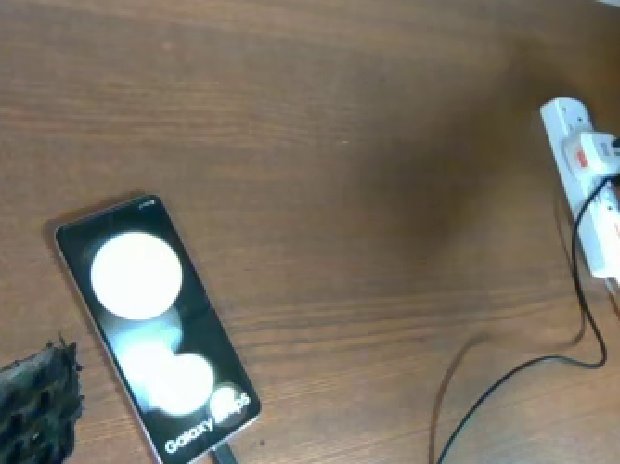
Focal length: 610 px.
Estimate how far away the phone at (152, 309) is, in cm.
38.7
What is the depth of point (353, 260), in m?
0.486
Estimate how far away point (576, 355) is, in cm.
58.6
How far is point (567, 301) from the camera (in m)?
0.610
